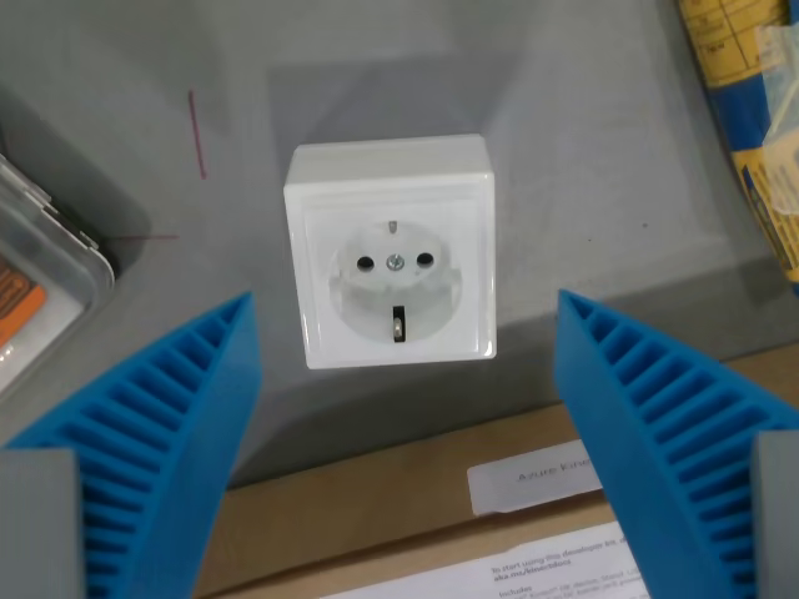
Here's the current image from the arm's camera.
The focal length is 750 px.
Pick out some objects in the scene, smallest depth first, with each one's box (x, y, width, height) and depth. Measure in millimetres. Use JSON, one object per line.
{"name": "yellow blue bag", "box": [679, 0, 120, 291], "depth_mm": 225}
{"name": "white power socket", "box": [285, 135, 212, 233], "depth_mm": 234}
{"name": "clear plastic case", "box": [0, 155, 115, 247], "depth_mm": 253}
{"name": "brown cardboard box", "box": [197, 344, 602, 255], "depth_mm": 269}

